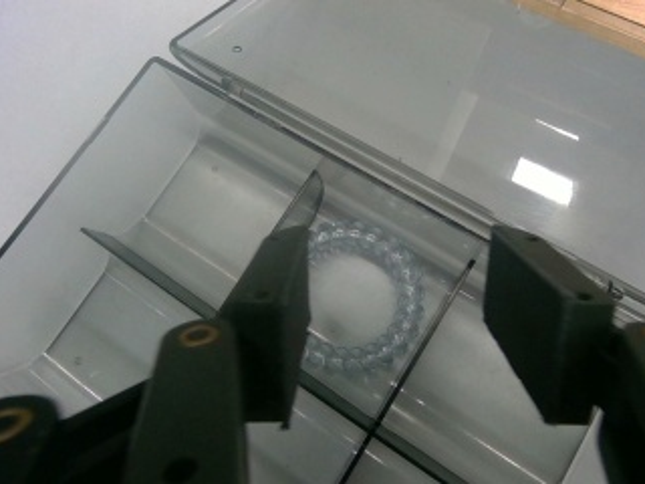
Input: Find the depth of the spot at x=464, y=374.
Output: It's roughly 14.4 centimeters from the lens.
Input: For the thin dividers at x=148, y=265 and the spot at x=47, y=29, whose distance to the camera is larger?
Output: The spot at x=47, y=29, I'd say.
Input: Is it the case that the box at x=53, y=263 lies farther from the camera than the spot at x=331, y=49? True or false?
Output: false
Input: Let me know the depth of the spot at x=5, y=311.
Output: 15.2 centimeters, roughly.
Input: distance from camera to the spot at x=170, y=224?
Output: It's 17.7 centimeters away.
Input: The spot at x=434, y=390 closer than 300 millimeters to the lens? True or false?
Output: true
